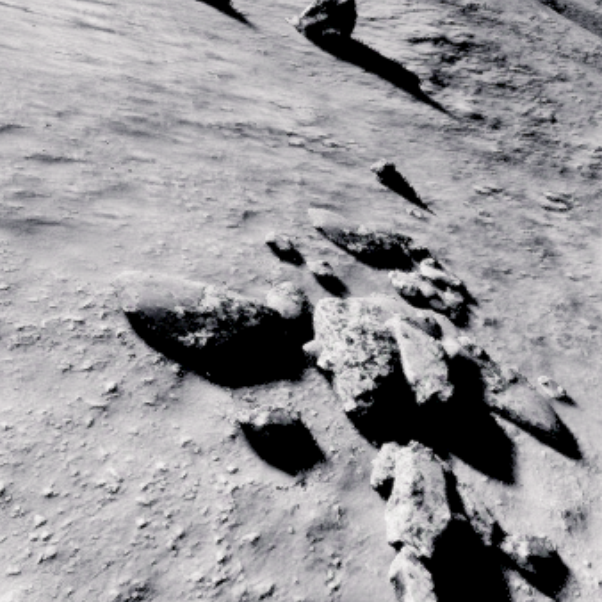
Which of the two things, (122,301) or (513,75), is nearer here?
(122,301)

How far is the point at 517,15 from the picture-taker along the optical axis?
139ft

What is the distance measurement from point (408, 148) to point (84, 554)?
15.8 m

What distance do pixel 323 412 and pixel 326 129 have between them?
1153 centimetres

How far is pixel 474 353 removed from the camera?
8980 millimetres

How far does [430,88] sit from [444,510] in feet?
74.3

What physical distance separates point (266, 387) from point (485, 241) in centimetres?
932

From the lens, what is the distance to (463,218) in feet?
50.0

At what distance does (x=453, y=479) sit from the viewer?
6.96 metres

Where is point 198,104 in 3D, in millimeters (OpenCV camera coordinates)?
(-2575, -5065, 14348)

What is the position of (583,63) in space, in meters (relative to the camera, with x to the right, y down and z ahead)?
(21.06, -17.66, 37.99)

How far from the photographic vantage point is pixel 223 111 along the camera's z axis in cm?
1462

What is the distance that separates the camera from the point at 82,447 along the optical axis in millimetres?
5640

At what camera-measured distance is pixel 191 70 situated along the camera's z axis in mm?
16305

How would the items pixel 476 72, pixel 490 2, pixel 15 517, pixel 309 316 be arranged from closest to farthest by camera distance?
pixel 15 517, pixel 309 316, pixel 476 72, pixel 490 2

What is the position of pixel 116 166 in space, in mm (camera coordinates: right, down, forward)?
(-3142, -2392, 10116)

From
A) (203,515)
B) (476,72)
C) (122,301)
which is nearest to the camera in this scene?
(203,515)

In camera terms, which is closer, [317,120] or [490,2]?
[317,120]

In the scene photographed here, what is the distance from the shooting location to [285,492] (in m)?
5.99

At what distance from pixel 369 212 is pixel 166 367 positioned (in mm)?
7328

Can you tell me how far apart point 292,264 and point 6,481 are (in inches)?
211

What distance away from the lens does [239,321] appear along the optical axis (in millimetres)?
7436
